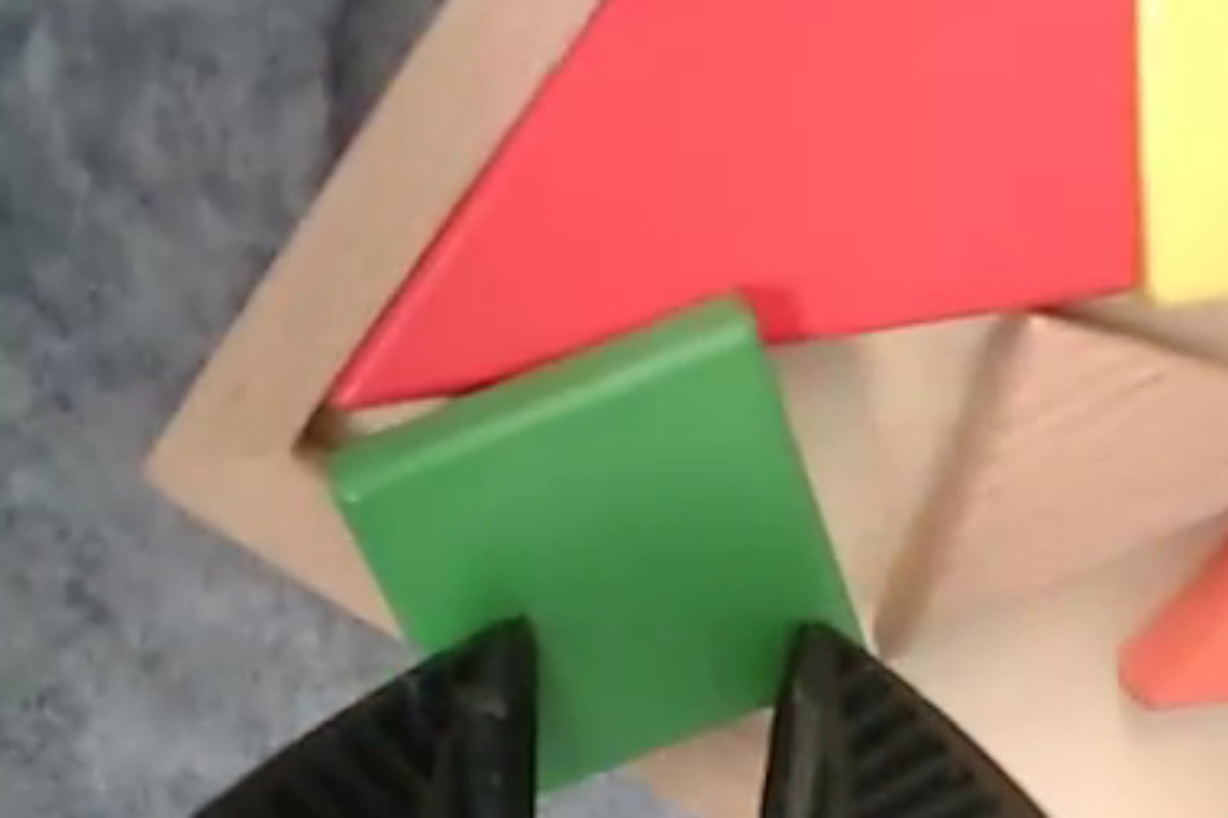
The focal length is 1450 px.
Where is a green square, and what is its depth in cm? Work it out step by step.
Location: (618, 499)
Endpoints: (409, 632), (807, 478)
Span in pixels = √((807 - 409)² + (632 - 478)²) = 427 px
Real span ≈ 3.6 cm
Depth = focal length × real span / span in pixels = 1450 × 3.6 / 427 = 12.2 cm
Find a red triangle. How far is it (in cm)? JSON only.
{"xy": [841, 105], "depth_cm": 11.8}
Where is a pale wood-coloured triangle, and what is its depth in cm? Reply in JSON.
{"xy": [1106, 438], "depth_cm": 13.2}
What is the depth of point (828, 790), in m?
0.109
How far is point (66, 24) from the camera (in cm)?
12.3
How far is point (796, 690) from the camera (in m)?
0.117
